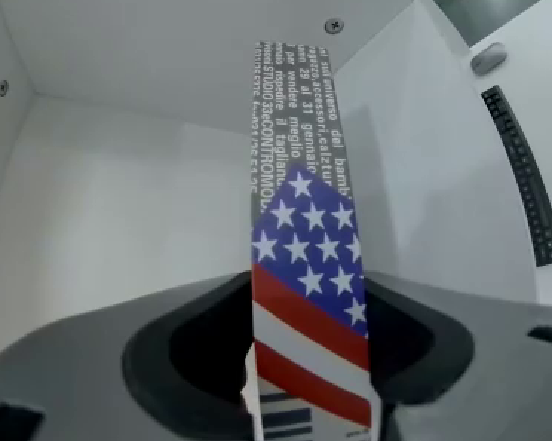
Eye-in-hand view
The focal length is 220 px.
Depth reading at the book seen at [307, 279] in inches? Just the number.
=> 3.1
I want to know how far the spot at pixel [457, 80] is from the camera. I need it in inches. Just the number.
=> 3.3
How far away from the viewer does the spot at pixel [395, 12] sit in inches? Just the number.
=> 4.0
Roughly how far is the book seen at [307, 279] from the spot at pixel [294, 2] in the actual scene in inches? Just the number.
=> 6.5
